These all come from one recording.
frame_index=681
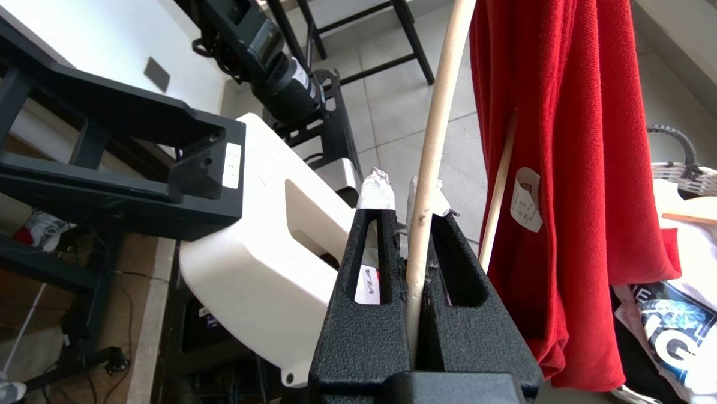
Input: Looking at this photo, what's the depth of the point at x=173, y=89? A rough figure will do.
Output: Estimated at 1.4m.
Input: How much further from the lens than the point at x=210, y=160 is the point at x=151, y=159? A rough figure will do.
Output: 1.0m more distance.
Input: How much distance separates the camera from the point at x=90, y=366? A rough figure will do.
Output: About 1.1m from the camera.
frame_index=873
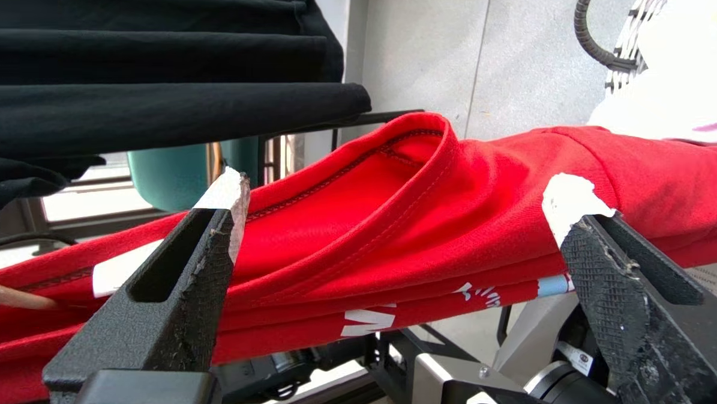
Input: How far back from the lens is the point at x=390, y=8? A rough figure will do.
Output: Depth: 1.4m.
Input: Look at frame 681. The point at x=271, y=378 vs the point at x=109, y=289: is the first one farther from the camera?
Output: No.
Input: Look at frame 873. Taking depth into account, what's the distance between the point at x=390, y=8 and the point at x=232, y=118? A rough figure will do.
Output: Best guess: 1.1m.
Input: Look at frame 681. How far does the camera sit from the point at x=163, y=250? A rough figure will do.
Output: Close to 1.4m.
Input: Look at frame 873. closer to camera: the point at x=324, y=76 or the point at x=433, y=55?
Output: The point at x=324, y=76 is the nearer one.
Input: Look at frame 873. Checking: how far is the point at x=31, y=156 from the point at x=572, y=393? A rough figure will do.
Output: Estimated: 0.6m.
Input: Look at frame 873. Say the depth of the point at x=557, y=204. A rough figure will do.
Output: That's 0.1m.
